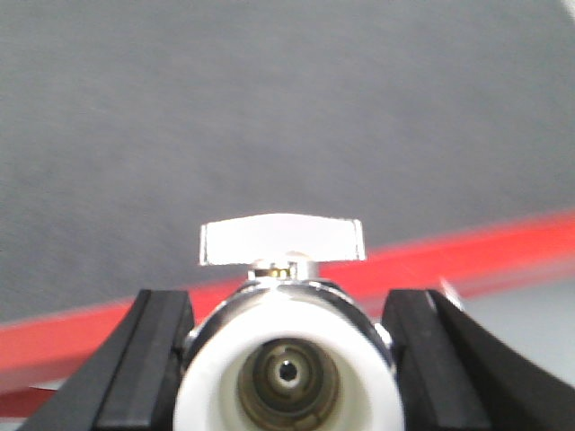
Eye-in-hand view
the surface at x=337, y=293 depth from viewpoint: 10.2 centimeters
the flat handle at x=281, y=238 depth (from camera): 11.6 centimeters
point-to-point distance the red beam at x=467, y=251–the flat handle at x=281, y=238: 27.5 centimeters
est. distance the surface at x=124, y=17 to the surface at x=323, y=241: 49.9 centimeters
depth of the surface at x=100, y=131: 44.3 centimeters
viewer distance to the red beam at x=467, y=251: 34.9 centimeters
the surface at x=541, y=136 depth (from camera): 45.4 centimeters
distance from the surface at x=375, y=409 to the surface at x=30, y=104: 48.6 centimeters
